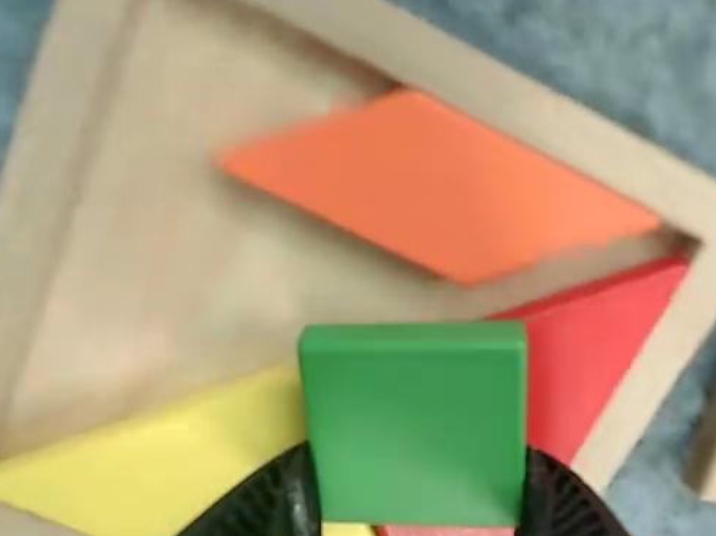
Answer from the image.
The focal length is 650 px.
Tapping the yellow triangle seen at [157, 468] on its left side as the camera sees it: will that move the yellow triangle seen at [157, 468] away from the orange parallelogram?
No

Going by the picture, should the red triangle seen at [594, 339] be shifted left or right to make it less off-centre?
Left

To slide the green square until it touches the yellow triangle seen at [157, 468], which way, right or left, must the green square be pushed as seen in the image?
Left

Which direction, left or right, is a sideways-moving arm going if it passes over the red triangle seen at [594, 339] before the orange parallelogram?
Left

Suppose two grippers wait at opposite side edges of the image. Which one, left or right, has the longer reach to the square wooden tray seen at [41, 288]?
Right

